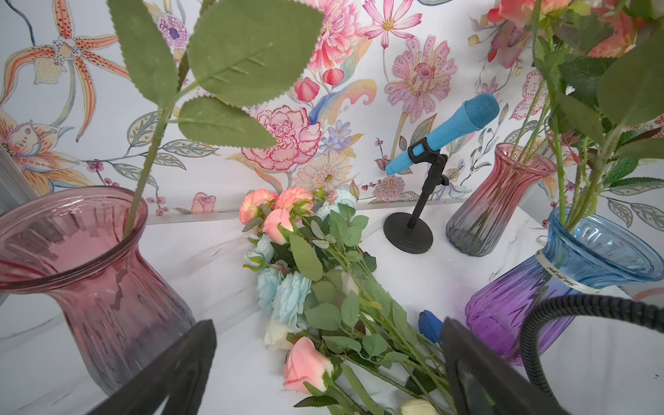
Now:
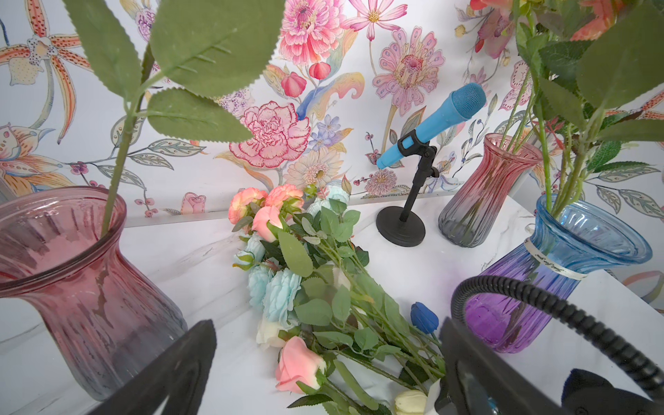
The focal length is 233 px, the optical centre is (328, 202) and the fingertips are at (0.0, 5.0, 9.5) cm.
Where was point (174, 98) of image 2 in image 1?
[204, 105]
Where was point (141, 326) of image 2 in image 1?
[154, 323]
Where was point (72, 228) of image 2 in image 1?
[93, 225]
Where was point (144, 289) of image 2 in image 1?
[159, 288]
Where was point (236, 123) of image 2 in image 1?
[261, 131]
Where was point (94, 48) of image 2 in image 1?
[134, 58]
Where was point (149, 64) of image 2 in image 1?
[183, 73]
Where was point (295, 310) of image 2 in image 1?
[305, 313]
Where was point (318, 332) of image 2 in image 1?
[327, 336]
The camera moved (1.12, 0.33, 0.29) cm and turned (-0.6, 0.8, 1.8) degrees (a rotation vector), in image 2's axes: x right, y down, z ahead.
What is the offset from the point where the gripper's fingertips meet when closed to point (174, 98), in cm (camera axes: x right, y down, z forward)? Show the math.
In image 1: (204, 105)
Lens distortion: small
Without the rotation = (204, 105) rotated by (0.6, -0.8, -1.8) degrees = (196, 105)
Shift in x = 196 − 174 = 22 px
Pixels from centre = 196 − 328 = -132 px
Depth = (focal length × move right − pixels from centre × move ahead) ÷ shift = (233 × 1.12 − (-132) × 0.29) ÷ 22 = (260.96 − (-38.28)) ÷ 22 = 299.24 ÷ 22 = 13.6 cm
Right of the camera ≈ -9.0 cm
Down from the camera ≈ -5.7 cm
Offset = (right, down, depth) − fingertips = (-9.0, -5.7, 13.6) − (0.0, 5.0, 9.5) = (-9.0, -10.7, 4.1) cm
If I closed now, would that point be between the fingertips? no
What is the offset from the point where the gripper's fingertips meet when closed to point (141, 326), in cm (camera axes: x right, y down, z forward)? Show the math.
In image 1: (154, 323)
Lens distortion: small
Without the rotation = (154, 323) rotated by (0.6, -0.8, -1.8) degrees = (154, 327)
Shift in x = 154 − 141 = 13 px
Pixels from centre = 154 − 328 = -174 px
Depth = (focal length × move right − pixels from centre × move ahead) ÷ shift = (233 × 1.12 − (-174) × 0.29) ÷ 13 = (260.96 − (-50.46)) ÷ 13 = 311.42 ÷ 13 = 24.0 cm
Right of the camera ≈ -19.4 cm
Down from the camera ≈ 12.0 cm
Offset = (right, down, depth) − fingertips = (-19.4, 12.0, 24.0) − (0.0, 5.0, 9.5) = (-19.4, 7.0, 14.5) cm
If I closed now, would that point be between the fingertips? no
